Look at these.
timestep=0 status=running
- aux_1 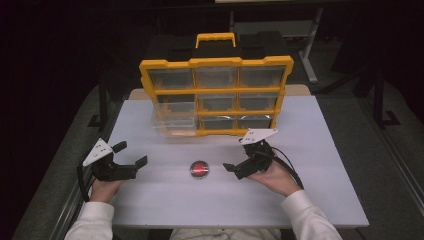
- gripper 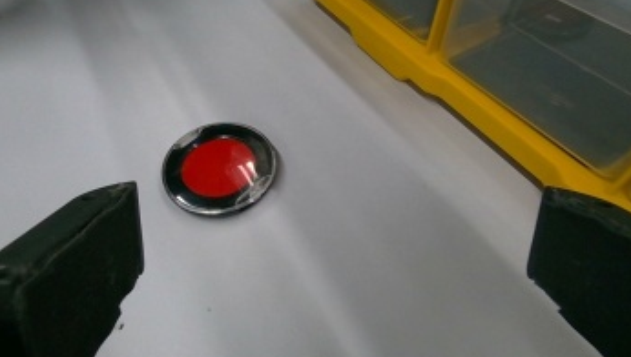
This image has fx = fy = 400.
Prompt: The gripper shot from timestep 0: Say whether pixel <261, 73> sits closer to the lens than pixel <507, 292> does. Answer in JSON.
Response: {"value": false}

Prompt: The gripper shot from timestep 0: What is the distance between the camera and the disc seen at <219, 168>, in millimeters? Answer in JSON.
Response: {"value_mm": 213}

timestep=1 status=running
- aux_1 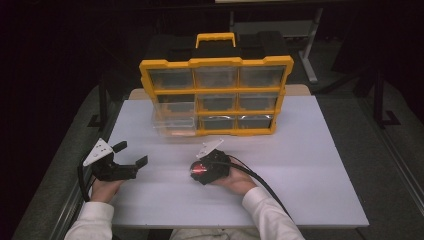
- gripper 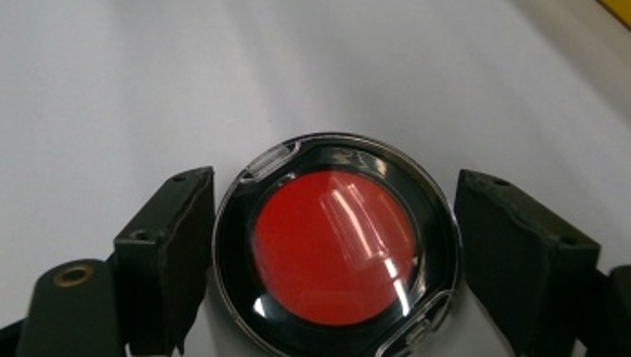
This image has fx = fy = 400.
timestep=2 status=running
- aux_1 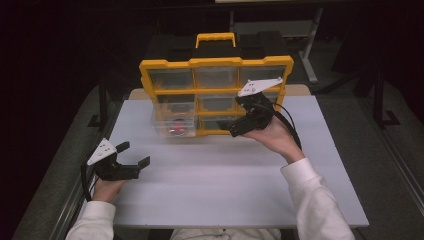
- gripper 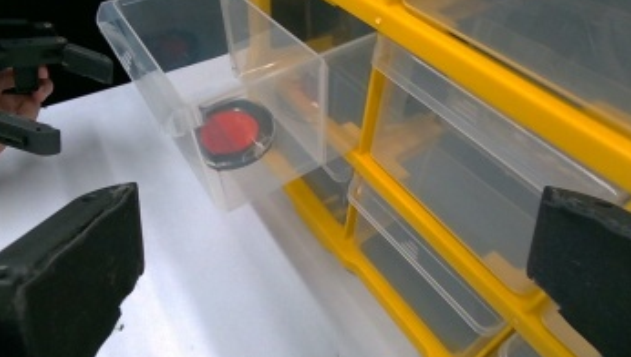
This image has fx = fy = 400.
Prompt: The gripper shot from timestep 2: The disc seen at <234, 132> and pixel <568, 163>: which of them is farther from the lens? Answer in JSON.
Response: {"value": "disc seen at <234, 132>"}

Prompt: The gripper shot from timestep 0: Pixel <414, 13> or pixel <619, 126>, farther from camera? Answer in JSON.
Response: {"value": "pixel <414, 13>"}

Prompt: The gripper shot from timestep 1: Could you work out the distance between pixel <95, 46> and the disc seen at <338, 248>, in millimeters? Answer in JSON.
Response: {"value_mm": 113}

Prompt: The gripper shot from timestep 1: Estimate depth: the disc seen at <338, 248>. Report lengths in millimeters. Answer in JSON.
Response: {"value_mm": 100}

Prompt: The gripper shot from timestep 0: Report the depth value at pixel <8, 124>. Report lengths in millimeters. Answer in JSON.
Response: {"value_mm": 236}

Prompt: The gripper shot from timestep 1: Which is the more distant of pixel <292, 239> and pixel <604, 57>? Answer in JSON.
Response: {"value": "pixel <604, 57>"}

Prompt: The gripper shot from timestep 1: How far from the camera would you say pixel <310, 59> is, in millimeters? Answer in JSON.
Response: {"value_mm": 137}

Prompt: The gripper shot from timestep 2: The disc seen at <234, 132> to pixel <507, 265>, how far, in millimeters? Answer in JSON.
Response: {"value_mm": 144}

